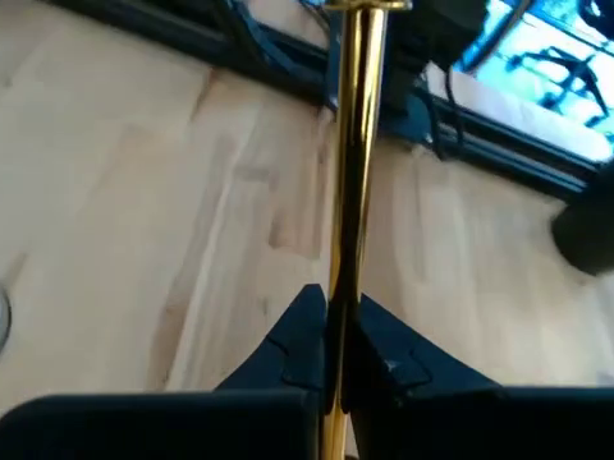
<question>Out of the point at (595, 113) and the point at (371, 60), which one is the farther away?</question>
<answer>That would be the point at (595, 113).</answer>
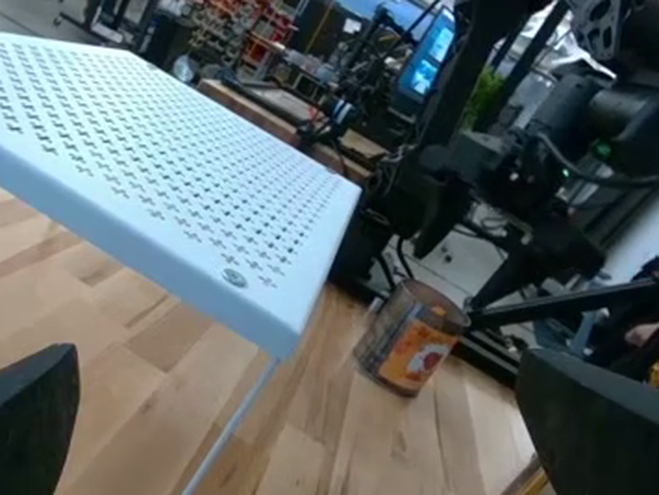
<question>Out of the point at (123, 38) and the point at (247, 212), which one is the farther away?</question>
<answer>That would be the point at (123, 38).</answer>
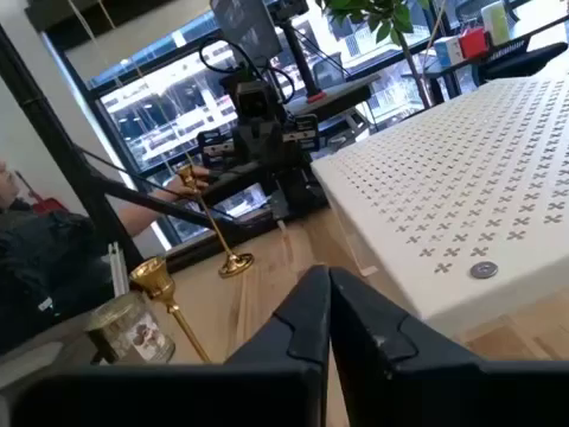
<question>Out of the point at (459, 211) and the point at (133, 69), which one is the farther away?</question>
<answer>That would be the point at (133, 69).</answer>
